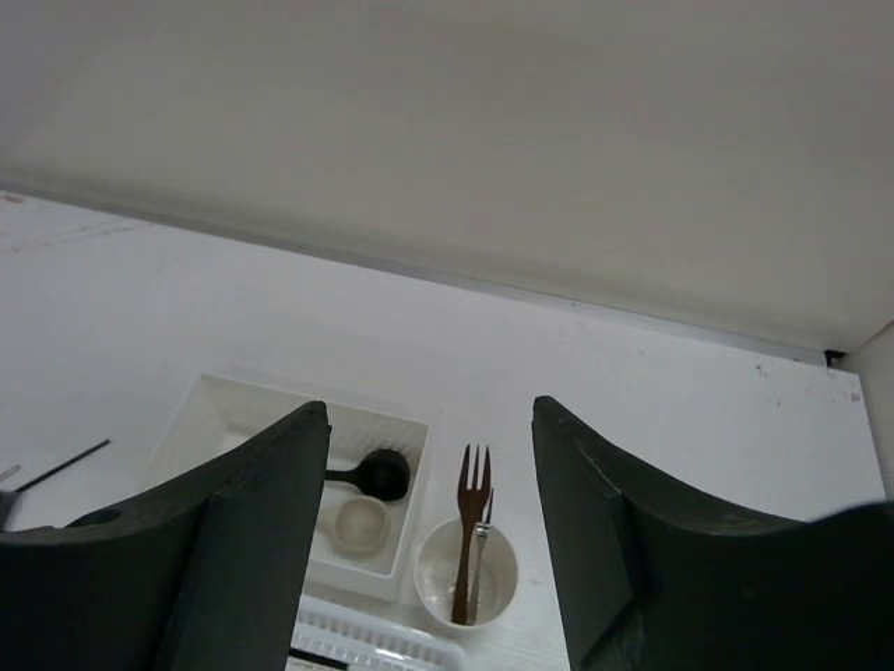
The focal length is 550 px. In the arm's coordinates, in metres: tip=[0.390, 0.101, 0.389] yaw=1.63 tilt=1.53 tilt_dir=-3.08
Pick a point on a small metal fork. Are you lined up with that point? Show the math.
Small metal fork: pixel (478, 557)
Going straight down, the gripper lands at: (421, 634)
Offset right in the image ≈ 0.041 m
Offset up in the image ≈ 0.050 m
Image right, in the arm's axes = (cos(yaw), sin(yaw)) = (cos(1.63), sin(1.63)) = (-0.059, 0.998)
Image up, in the arm's axes = (-sin(yaw), cos(yaw)) = (-0.998, -0.059)
Move = offset right × image right + offset up × image up = 0.041 × (-0.059, 0.998) + 0.050 × (-0.998, -0.059) = (-0.052, 0.038) m
New position = tip + move = (0.390, 0.101) + (-0.052, 0.038) = (0.338, 0.139) m
Length of the move = √((-0.052)² + 0.038²) = 0.064 m
Lined up (within 0.02 m)? 0.064 ≥ 0.02, so no
